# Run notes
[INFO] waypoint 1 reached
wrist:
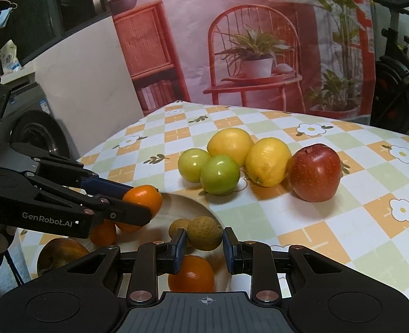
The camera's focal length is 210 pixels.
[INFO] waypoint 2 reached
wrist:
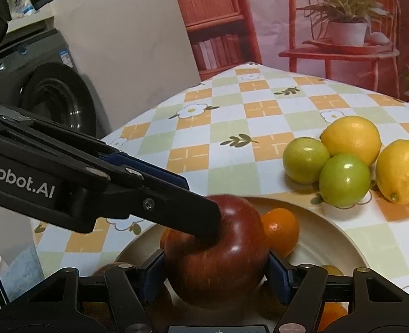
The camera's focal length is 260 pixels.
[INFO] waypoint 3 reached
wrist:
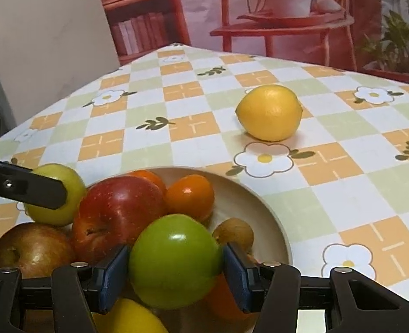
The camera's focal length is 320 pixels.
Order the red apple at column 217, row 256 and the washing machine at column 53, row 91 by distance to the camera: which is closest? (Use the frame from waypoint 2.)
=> red apple
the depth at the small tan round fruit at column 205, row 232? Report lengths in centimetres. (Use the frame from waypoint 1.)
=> 14.2
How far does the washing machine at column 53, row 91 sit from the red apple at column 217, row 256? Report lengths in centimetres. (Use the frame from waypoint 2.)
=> 121.5
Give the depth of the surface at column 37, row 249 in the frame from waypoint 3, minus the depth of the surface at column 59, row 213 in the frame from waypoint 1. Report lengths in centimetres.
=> 6.5
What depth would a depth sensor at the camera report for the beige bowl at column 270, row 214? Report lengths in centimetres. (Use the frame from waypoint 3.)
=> 21.1
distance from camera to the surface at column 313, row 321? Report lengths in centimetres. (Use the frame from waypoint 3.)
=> 16.9
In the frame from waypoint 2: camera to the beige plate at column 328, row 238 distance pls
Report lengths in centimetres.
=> 17.0
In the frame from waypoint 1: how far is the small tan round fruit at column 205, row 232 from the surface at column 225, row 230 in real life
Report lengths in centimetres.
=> 1.7
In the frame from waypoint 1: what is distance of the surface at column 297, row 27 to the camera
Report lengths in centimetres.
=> 73.2
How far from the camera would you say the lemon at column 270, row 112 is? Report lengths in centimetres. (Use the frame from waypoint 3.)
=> 29.5
